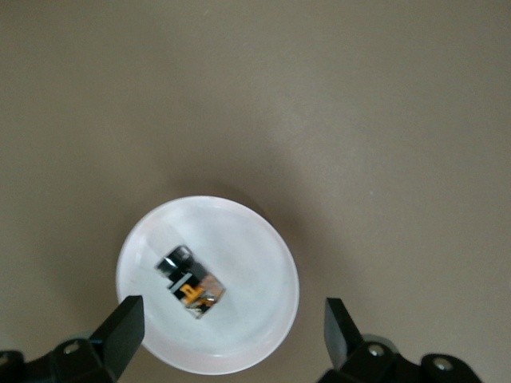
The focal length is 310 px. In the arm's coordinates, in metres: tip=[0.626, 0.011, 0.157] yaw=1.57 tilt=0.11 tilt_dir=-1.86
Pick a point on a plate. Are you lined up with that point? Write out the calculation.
Plate: at (231, 239)
Going straight down, the gripper lands at: (260, 240)
Gap right in the image: about -0.029 m
Gap up in the image: about 0.000 m
Image right, in the arm's axes = (cos(yaw), sin(yaw)) = (cos(1.57), sin(1.57)) = (0.001, 1.000)
Image up, in the arm's axes = (-sin(yaw), cos(yaw)) = (-1.000, 0.001)
Move = gap right * image right + gap up * image up = -0.029 * (0.001, 1.000) + 0.000 * (-1.000, 0.001) = (0.000, -0.029) m
New position = tip + move = (0.626, 0.011) + (0.000, -0.029) = (0.626, -0.018) m
Length of the move = sqrt(0.000^2 + (-0.029)^2) = 0.029 m
Lined up (within 0.02 m)? 0.029 >= 0.02, so no
